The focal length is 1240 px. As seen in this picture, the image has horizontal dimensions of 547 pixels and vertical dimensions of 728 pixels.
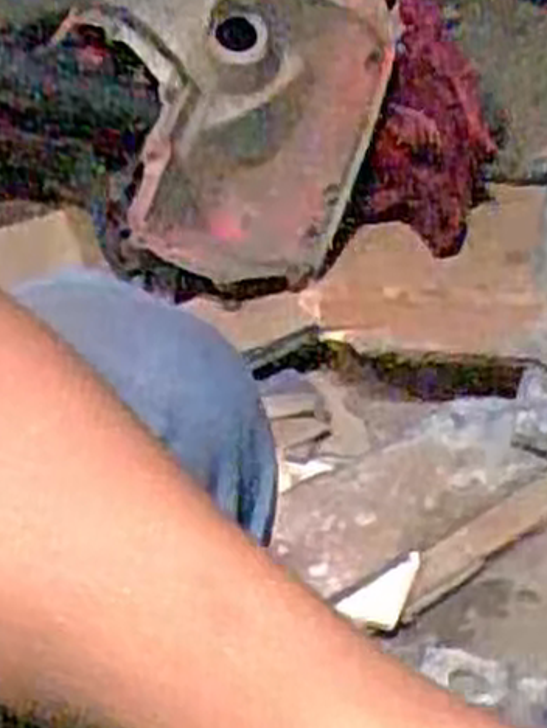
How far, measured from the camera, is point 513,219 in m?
1.005

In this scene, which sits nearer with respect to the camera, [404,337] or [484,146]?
[404,337]

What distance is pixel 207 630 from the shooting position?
9.41 inches

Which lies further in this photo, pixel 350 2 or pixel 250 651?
pixel 350 2

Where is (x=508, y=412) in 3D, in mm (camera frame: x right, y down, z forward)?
(167, 34, 866)

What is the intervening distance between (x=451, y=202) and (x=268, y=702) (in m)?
0.814

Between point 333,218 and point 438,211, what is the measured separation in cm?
9.7

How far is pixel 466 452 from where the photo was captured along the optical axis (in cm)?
87.6

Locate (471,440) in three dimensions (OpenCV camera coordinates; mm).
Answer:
(142, 54, 878)

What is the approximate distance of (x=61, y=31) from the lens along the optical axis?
0.949m

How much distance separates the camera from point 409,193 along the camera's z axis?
1007 millimetres

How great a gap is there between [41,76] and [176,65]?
0.361ft

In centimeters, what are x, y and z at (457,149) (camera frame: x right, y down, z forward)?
(15.0, -17.5, 99.4)

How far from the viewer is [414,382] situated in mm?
890

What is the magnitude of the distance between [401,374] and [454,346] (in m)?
0.054

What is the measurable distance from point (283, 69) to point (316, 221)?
0.391 feet

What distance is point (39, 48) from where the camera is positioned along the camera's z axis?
96.1cm

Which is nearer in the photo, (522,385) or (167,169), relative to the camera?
(522,385)

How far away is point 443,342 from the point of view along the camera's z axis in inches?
33.41

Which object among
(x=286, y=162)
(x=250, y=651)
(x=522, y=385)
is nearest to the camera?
(x=250, y=651)

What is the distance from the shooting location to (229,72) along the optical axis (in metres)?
0.949

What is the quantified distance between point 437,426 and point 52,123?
385 mm

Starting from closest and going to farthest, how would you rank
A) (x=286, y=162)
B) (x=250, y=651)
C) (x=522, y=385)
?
1. (x=250, y=651)
2. (x=522, y=385)
3. (x=286, y=162)
